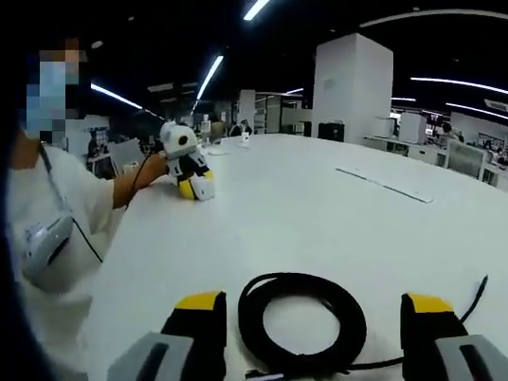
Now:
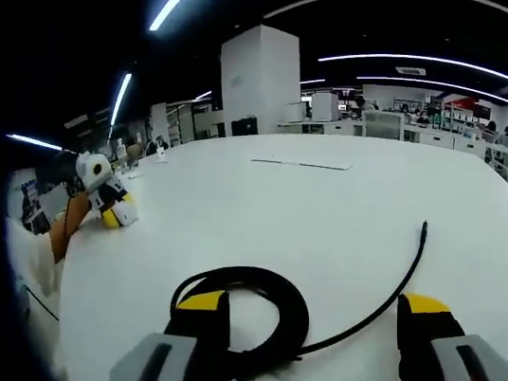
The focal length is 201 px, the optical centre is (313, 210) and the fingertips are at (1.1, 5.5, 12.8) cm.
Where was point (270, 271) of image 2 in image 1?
[338, 285]
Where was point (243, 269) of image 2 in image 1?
[313, 278]
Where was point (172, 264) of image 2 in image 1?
[238, 253]
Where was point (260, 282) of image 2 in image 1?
[327, 294]
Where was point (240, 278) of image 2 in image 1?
[309, 286]
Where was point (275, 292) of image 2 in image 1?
[339, 306]
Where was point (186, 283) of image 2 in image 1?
[257, 279]
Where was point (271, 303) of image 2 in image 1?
[334, 316]
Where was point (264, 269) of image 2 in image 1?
[333, 283]
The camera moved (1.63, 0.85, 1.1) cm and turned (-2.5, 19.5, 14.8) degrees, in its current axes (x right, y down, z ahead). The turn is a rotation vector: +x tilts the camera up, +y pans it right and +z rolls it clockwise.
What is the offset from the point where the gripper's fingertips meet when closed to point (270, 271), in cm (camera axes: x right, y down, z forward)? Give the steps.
Match in image 1: (338, 285)
Lens distortion: too large to triangulate
Depth by eye ≈ 15.4 cm
Right of the camera ≈ -3.4 cm
Down from the camera ≈ 5.0 cm
From the fingertips = (right, down, depth) − fingertips = (-3.4, 5.0, 15.4) − (1.1, 5.5, 12.8) = (-4.5, -0.5, 2.6) cm
Between the fingers? no
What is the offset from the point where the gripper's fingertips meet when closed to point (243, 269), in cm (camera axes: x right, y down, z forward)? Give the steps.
Match in image 1: (313, 278)
Lens distortion: too large to triangulate
Depth by eye ≈ 15.3 cm
Right of the camera ≈ -5.8 cm
Down from the camera ≈ 4.9 cm
From the fingertips = (right, down, depth) − fingertips = (-5.8, 4.9, 15.3) − (1.1, 5.5, 12.8) = (-6.9, -0.6, 2.5) cm
Between the fingers? no
